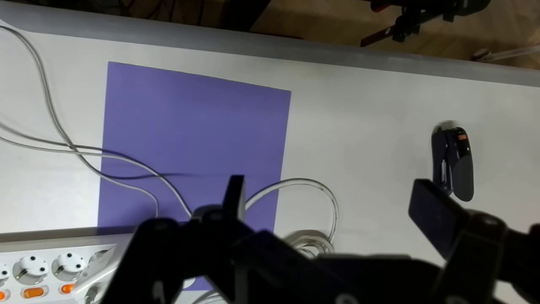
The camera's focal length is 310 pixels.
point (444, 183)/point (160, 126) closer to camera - point (160, 126)
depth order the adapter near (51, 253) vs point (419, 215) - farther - the adapter near (51, 253)
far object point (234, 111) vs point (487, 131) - point (487, 131)
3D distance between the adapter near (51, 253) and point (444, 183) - 608 millimeters
